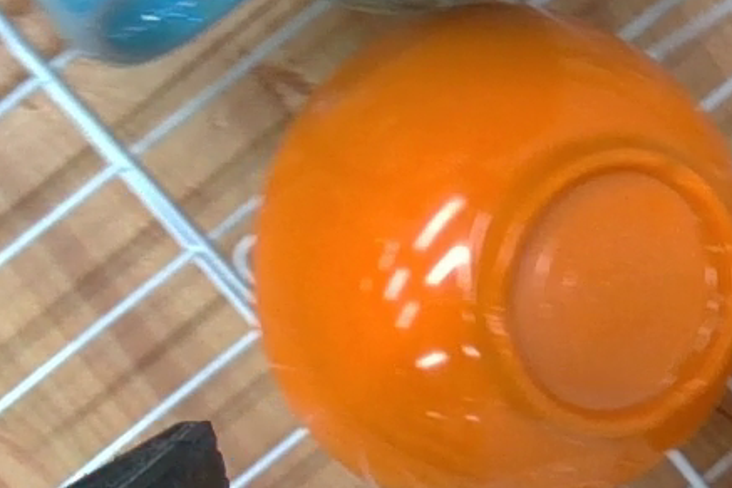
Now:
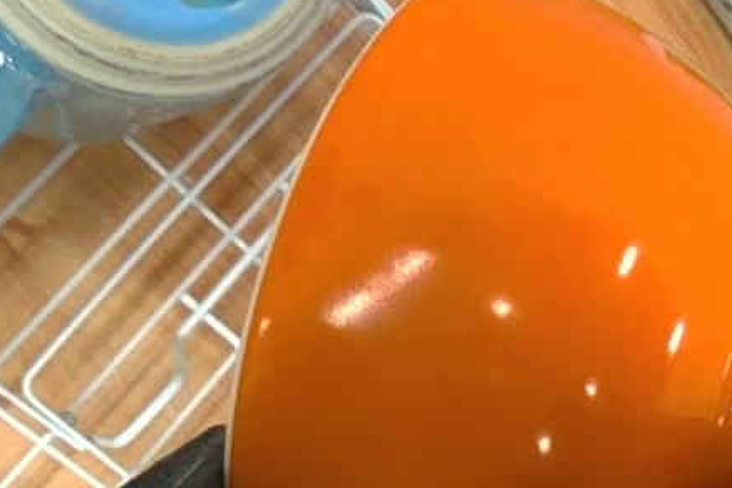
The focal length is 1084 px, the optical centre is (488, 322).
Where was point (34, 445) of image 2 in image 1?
hidden
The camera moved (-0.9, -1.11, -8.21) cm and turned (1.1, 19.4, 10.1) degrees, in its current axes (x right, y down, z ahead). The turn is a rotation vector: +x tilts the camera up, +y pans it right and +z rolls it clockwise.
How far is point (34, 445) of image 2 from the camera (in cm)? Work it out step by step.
Same point in image 1: hidden, so can't triangulate
Depth by eye: about 35.6 cm
